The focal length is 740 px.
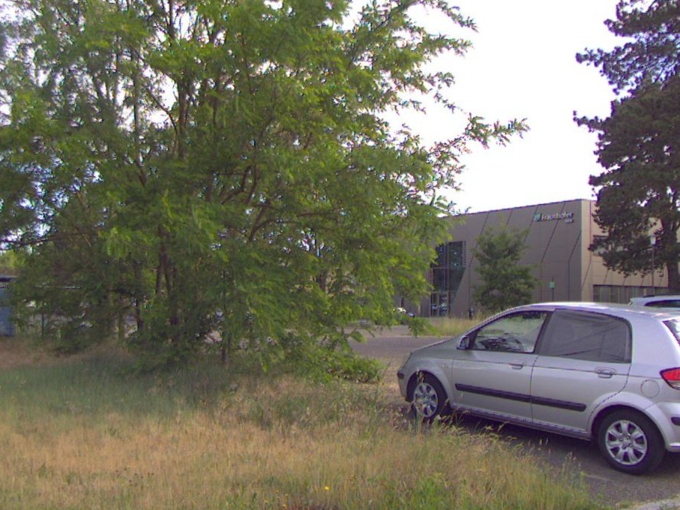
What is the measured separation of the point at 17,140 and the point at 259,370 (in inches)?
169

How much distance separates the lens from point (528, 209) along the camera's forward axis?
6916cm

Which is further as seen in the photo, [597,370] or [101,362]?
[101,362]

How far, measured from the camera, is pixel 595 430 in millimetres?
7392

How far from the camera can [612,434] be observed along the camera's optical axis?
7212 millimetres

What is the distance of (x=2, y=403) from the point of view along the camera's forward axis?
8.23 m

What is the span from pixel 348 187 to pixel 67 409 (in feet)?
14.1

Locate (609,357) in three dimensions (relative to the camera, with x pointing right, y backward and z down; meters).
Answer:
(2.50, -7.33, 0.94)

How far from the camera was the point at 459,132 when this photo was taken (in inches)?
440

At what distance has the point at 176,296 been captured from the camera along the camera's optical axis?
11.2m

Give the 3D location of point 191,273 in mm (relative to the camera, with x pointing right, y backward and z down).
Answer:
(-2280, -11135, 271)

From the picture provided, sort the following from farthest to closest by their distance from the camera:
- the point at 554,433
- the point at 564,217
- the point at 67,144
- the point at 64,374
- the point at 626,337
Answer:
1. the point at 564,217
2. the point at 64,374
3. the point at 67,144
4. the point at 554,433
5. the point at 626,337

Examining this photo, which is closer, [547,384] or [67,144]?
[547,384]

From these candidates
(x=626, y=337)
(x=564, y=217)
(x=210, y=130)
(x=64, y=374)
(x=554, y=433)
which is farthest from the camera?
(x=564, y=217)

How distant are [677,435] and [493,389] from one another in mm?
1895

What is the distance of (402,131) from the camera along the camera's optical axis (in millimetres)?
13631

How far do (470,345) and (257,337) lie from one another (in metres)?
2.40

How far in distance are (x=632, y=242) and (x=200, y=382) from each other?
159 feet

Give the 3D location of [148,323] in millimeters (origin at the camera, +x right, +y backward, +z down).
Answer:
(-2842, -10679, 976)

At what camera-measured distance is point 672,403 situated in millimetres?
6902

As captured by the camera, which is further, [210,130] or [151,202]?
[210,130]

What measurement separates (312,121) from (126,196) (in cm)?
282

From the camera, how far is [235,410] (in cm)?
868
